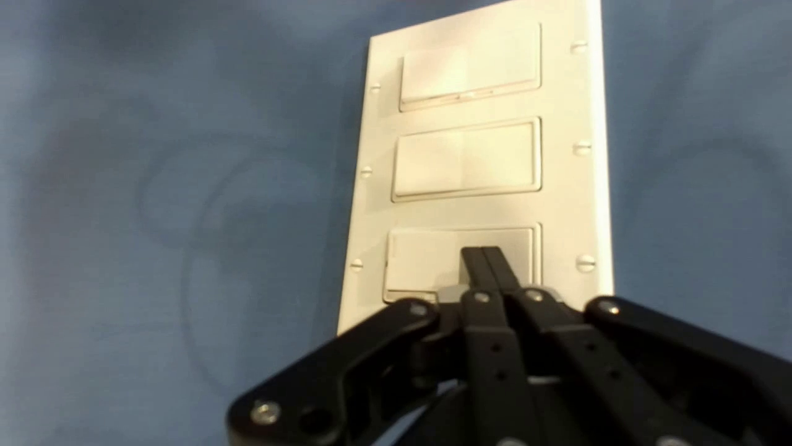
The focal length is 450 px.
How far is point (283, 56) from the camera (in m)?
0.276
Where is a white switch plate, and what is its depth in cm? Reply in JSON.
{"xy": [566, 204], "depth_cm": 17.1}
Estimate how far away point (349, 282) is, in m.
0.201
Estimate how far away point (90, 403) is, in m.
0.274
